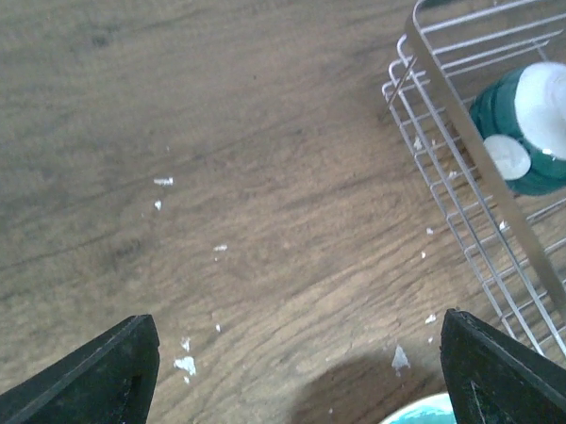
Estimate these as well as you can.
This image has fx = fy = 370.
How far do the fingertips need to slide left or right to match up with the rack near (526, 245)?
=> Right by 13.8 cm
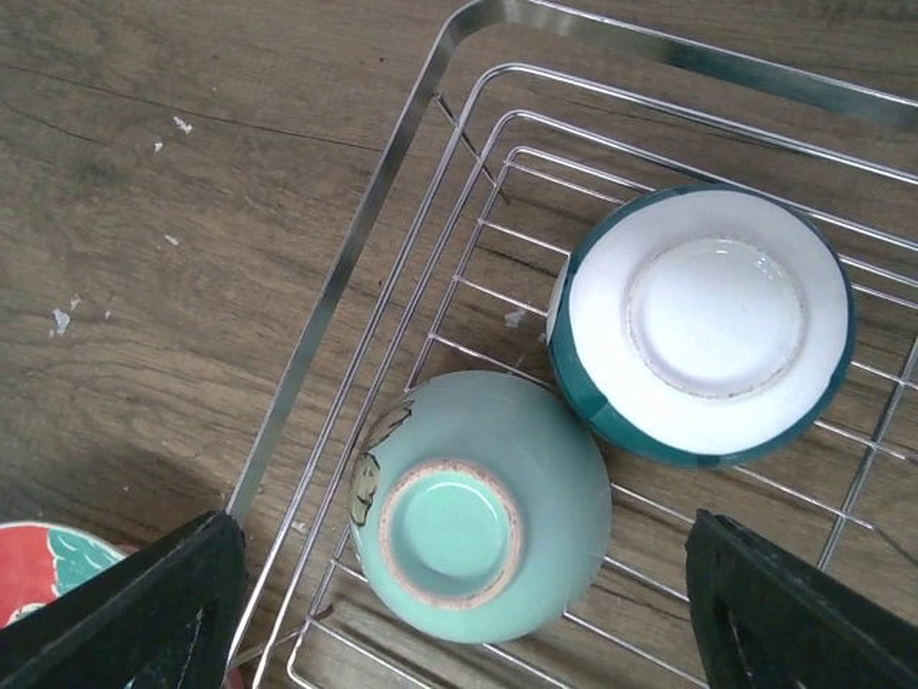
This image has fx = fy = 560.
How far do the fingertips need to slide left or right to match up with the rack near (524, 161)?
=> Right by 3.1 cm
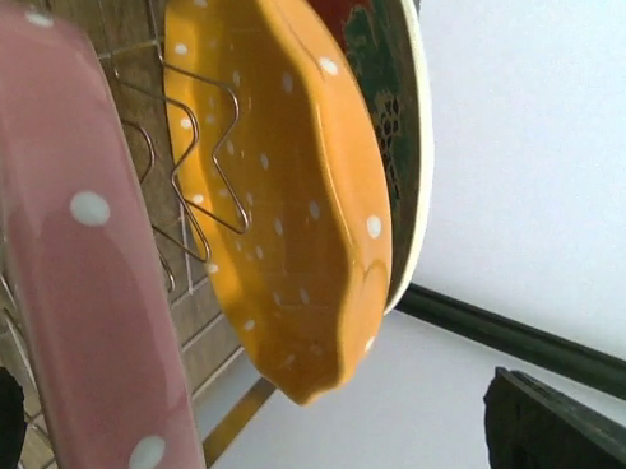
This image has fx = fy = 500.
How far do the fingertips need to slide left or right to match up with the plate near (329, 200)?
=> Right by 2.2 cm
